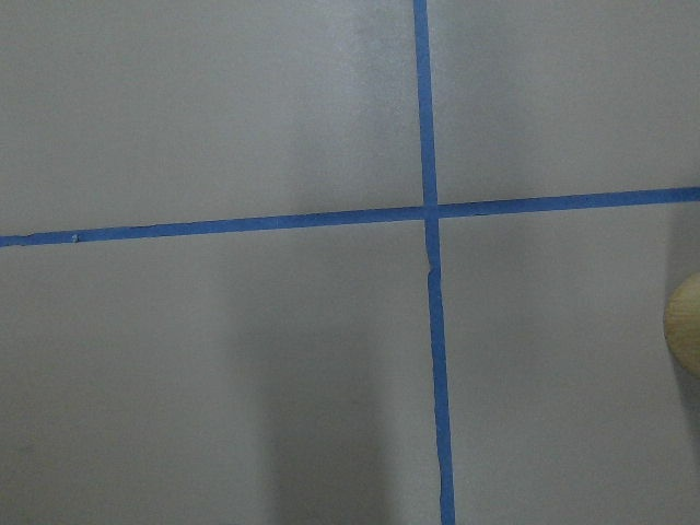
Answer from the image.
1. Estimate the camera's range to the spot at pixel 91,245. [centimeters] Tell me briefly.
Relative to the camera, the spot at pixel 91,245 sits at a depth of 41.2 cm.
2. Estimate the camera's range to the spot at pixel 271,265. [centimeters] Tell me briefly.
Relative to the camera, the spot at pixel 271,265 sits at a depth of 39.2 cm.
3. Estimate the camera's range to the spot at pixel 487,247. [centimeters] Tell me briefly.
Relative to the camera, the spot at pixel 487,247 sits at a depth of 37.1 cm.
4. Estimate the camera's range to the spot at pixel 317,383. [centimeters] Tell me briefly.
Relative to the camera, the spot at pixel 317,383 sits at a depth of 38.1 cm.
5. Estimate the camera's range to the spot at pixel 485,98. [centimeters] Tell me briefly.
Relative to the camera, the spot at pixel 485,98 sits at a depth of 37.8 cm.
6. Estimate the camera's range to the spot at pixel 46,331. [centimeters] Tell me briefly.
Relative to the camera, the spot at pixel 46,331 sits at a depth of 41.3 cm.
